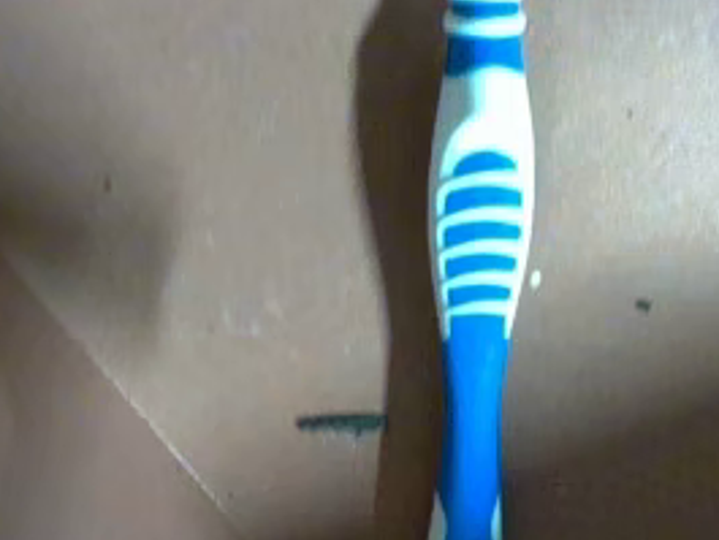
Question: How far is the point at (326, 20) from me, looking through this camera?
Answer: 111 millimetres

Question: Looking at this photo, what's the depth of the point at (66, 307)?
Answer: 136 millimetres

Question: From where this photo was taken, how far away is the point at (701, 267)?
Answer: 124 millimetres

Question: How far away from the viewer does the point at (592, 340) sit?
Answer: 132 millimetres

Question: what is distance of the point at (1, 145) to the camera
Answer: 123 millimetres

Question: Give me the range from the camera to the point at (93, 291).
Answer: 134 millimetres

Question: Work out how far the point at (229, 402) is from the camera's viewpoint.
Answer: 143 millimetres

